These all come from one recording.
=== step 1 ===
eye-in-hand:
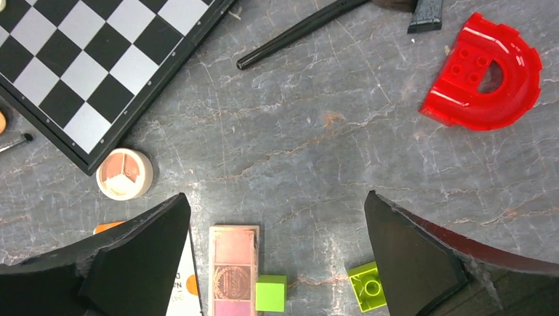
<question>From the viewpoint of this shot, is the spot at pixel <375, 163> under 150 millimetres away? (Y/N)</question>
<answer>N</answer>
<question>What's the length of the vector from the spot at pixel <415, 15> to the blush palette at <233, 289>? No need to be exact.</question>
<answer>Approx. 302 millimetres</answer>
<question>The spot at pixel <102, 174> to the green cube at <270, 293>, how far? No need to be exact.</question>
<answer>Approx. 191 millimetres</answer>
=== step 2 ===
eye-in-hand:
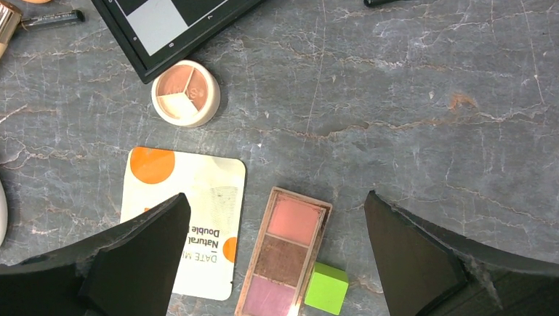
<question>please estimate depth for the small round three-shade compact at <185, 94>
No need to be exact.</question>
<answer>Approx. 236 millimetres</answer>
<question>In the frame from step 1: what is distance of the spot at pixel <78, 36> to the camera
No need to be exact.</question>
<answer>Approx. 303 millimetres</answer>
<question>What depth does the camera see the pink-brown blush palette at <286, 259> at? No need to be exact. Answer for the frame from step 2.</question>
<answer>Approx. 234 millimetres</answer>
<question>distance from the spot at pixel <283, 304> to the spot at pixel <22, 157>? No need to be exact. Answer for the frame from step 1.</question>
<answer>Approx. 302 millimetres</answer>
